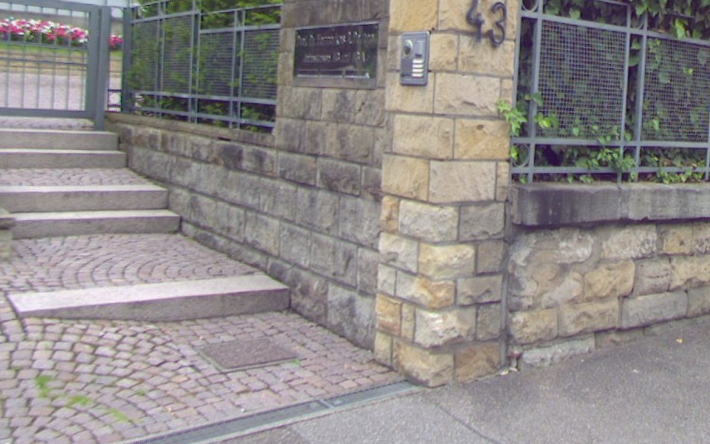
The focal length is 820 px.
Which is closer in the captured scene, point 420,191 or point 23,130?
point 420,191

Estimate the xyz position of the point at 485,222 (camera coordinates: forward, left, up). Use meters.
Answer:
(4.07, -0.65, -0.01)

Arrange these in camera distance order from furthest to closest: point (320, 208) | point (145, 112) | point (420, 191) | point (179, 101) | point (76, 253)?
1. point (145, 112)
2. point (179, 101)
3. point (76, 253)
4. point (320, 208)
5. point (420, 191)

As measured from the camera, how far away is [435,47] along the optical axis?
3895 mm

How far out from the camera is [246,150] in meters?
5.95

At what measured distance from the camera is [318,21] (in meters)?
5.02

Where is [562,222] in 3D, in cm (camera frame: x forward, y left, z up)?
(424, -109, -1)

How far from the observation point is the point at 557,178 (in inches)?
172

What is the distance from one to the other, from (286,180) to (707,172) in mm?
2739

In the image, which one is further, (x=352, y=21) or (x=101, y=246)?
(x=101, y=246)

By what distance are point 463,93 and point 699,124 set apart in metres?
2.04

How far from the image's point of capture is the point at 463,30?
3.80 metres

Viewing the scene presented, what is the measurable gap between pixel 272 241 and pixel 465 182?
6.40ft

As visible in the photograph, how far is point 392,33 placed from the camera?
4230mm

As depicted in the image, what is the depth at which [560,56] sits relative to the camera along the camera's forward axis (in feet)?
14.8

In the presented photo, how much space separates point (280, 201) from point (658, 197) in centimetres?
240

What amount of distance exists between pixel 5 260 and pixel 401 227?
2.66 m

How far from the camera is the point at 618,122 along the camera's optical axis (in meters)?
4.67

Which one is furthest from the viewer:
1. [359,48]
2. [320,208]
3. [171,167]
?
[171,167]

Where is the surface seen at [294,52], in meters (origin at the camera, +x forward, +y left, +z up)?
(5.29, 0.38, 1.04)

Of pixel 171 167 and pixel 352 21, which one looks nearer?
pixel 352 21

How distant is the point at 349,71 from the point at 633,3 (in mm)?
1715

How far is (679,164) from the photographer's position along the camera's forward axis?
16.1 ft
